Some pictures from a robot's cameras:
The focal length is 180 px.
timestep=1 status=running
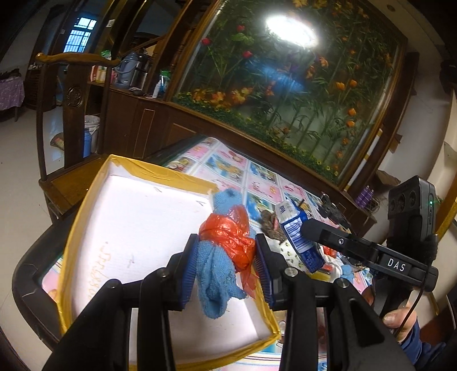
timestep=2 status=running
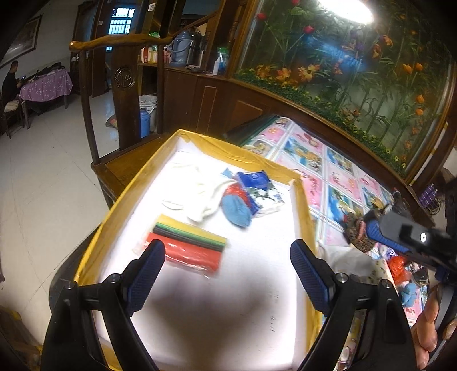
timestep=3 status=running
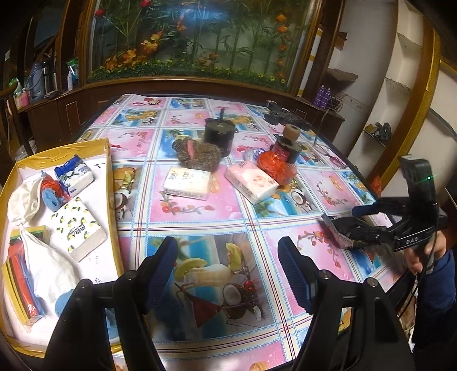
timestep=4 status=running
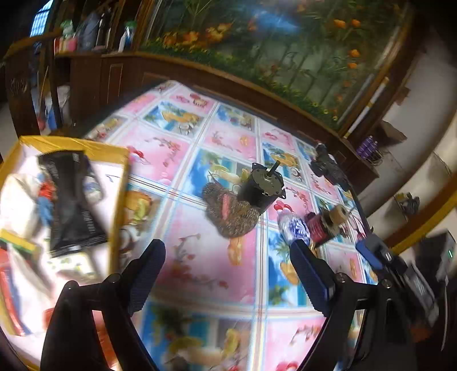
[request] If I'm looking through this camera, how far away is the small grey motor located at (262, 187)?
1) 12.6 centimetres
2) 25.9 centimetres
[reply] 2
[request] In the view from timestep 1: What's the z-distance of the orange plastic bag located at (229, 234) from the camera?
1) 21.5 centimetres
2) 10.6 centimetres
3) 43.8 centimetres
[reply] 2
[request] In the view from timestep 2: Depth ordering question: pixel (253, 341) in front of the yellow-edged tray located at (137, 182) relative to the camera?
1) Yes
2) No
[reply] 1
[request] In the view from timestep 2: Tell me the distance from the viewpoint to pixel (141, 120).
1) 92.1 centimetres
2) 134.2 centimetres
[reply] 2
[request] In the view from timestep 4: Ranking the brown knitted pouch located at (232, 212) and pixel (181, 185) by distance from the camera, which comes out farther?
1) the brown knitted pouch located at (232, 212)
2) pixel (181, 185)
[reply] 2
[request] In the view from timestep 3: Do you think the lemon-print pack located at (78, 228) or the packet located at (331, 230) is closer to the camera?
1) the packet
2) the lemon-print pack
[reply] 2
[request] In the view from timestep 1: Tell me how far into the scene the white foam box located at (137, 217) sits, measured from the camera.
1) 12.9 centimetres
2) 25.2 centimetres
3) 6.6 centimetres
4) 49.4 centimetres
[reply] 2
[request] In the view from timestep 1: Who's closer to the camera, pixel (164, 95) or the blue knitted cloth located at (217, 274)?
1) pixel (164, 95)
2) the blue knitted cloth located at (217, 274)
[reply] 2
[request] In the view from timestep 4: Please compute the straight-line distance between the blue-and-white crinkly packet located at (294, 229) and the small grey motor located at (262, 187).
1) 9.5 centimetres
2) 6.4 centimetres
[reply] 1
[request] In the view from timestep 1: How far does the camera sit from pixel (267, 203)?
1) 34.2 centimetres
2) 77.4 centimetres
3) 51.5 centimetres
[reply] 3
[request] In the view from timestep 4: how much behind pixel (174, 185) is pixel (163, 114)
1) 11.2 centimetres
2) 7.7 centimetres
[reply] 1
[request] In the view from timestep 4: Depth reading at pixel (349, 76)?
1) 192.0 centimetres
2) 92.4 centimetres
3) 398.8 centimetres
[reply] 2
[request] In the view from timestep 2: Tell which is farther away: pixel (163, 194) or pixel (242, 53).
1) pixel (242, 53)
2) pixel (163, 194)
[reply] 1
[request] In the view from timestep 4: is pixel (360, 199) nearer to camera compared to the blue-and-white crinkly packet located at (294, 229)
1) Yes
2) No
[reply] 2
